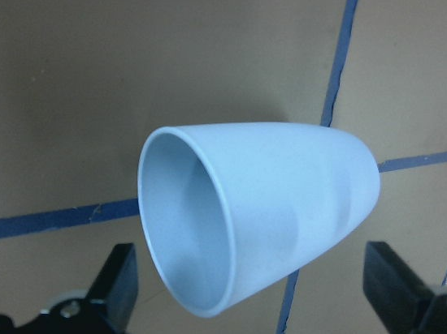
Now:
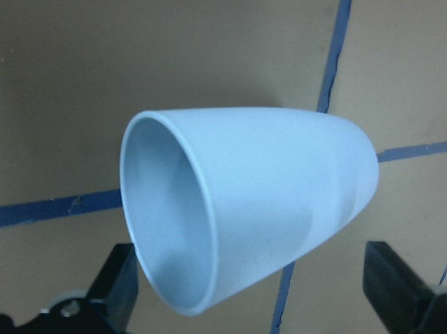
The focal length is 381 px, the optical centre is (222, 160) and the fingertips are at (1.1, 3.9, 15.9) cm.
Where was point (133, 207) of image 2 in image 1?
[150, 215]
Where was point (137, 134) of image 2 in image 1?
[155, 147]
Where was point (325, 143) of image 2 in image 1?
[329, 156]
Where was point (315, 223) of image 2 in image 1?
[320, 231]
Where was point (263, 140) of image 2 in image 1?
[272, 154]
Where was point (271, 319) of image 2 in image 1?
[276, 324]
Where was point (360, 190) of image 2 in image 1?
[362, 199]
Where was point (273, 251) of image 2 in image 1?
[284, 257]
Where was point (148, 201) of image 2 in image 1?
[163, 210]
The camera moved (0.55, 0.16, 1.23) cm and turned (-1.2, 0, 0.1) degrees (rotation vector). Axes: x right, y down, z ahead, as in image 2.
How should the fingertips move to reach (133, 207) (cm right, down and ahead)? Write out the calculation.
In image 1: (150, 215)
Lens distortion: small
With the camera's turn undone = (150, 215) rotated by (1.2, 0, -0.1) degrees = (150, 207)
Shift in x = 150 - 133 = 17 px
Pixels from centre = 150 - 222 = -72 px
Depth = (focal length * move right - pixels from centre * move ahead) / shift = (381 * 0.55 - (-72) * 1.23) / 17 = (209.55 - (-88.56)) / 17 = 298.11 / 17 = 17.5 cm
Right of the camera = (x - centre x) * depth / focal length = (133 - 222) * 17.5 / 381 = -4.1 cm
Down from the camera = (y - centre y) * depth / focal length = (207 - 160) * 17.5 / 381 = 2.2 cm
From the fingertips = (right, down, depth) - fingertips = (-4.1, 2.2, 17.5) - (1.1, 3.9, 15.9) = (-5.2, -1.7, 1.6) cm
Would the fingertips close on that exact spot? no
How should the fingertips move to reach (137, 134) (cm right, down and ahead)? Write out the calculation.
In image 1: (155, 147)
Lens distortion: small
With the camera's turn undone = (155, 147) rotated by (1.2, 0, -0.1) degrees = (155, 139)
Shift in x = 155 - 137 = 18 px
Pixels from centre = 155 - 222 = -67 px
Depth = (focal length * move right - pixels from centre * move ahead) / shift = (381 * 0.55 - (-67) * 1.23) / 18 = (209.55 - (-82.41)) / 18 = 291.96 / 18 = 16.2 cm
Right of the camera = (x - centre x) * depth / focal length = (137 - 222) * 16.2 / 381 = -3.6 cm
Down from the camera = (y - centre y) * depth / focal length = (134 - 160) * 16.2 / 381 = -1.1 cm
From the fingertips = (right, down, depth) - fingertips = (-3.6, -1.1, 16.2) - (1.1, 3.9, 15.9) = (-4.7, -5.0, 0.3) cm
Would the fingertips close on that exact spot? no
